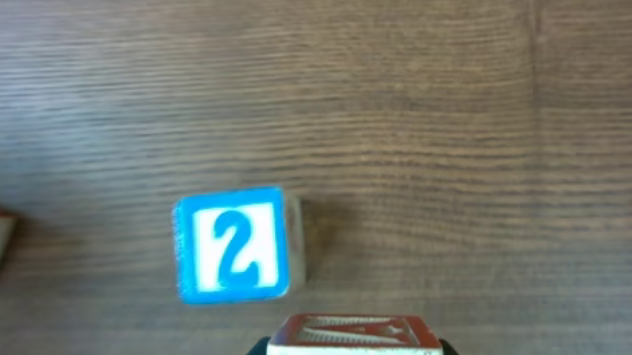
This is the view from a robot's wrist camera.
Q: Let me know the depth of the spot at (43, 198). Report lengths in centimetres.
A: 16.1 cm
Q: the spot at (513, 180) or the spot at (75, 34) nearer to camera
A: The spot at (513, 180)
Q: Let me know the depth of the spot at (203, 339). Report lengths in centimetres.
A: 14.6 cm
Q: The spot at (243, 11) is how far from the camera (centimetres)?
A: 16.1 cm
